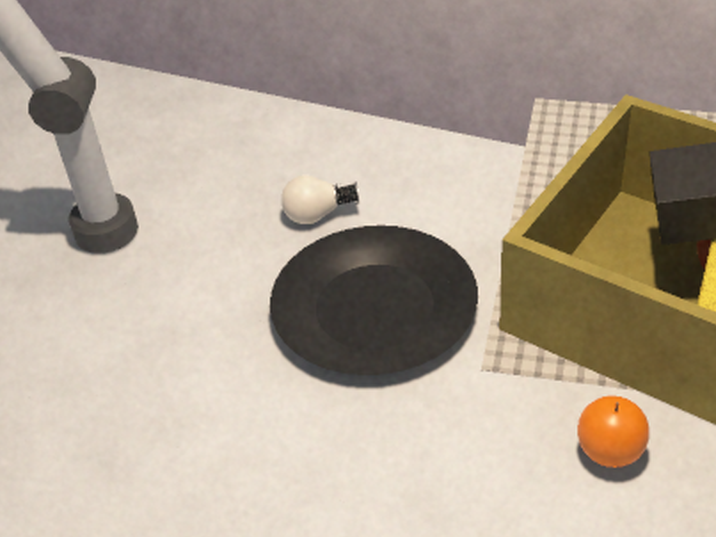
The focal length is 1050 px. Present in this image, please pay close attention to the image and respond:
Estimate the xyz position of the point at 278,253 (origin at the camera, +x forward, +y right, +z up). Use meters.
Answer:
(1.130, -0.085, 0.016)

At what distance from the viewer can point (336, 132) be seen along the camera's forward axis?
4.193 feet

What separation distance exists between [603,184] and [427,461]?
365mm

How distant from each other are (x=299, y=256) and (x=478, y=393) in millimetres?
248

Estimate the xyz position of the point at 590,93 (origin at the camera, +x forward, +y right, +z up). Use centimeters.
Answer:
(155.6, 34.7, 26.1)

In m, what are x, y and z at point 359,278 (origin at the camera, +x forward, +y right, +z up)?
(1.088, 0.002, -0.010)

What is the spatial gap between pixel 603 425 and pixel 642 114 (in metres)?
0.364

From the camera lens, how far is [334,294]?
3.523ft

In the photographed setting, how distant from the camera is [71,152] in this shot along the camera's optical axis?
1.069 m

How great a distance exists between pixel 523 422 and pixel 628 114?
350 millimetres

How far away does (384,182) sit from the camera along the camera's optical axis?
3.947 feet

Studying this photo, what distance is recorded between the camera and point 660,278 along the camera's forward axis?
1056 millimetres

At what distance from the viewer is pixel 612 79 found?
152.4cm

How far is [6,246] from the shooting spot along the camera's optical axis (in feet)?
3.843

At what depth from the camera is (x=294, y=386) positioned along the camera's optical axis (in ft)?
3.266

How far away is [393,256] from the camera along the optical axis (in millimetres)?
1102
